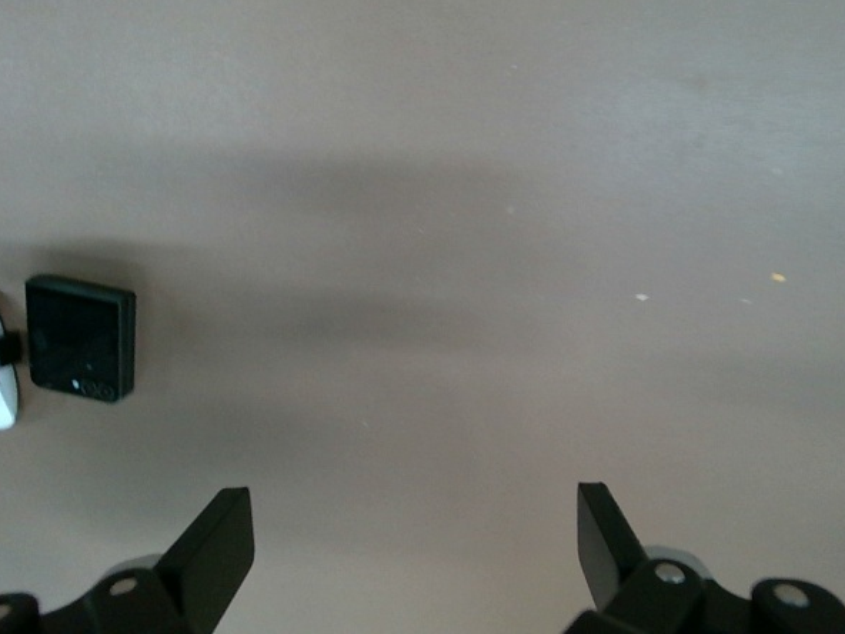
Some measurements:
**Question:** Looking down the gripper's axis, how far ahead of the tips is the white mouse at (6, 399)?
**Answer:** 24.6 centimeters.

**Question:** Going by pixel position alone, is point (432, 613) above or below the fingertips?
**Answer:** Point (432, 613) appears below the fingertips in the photo.

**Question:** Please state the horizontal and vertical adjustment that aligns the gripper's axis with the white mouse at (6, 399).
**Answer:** You'd move 32.1 centimeters left and 4.8 centimeters down.

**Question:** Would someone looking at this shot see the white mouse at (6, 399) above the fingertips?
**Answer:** Yes.

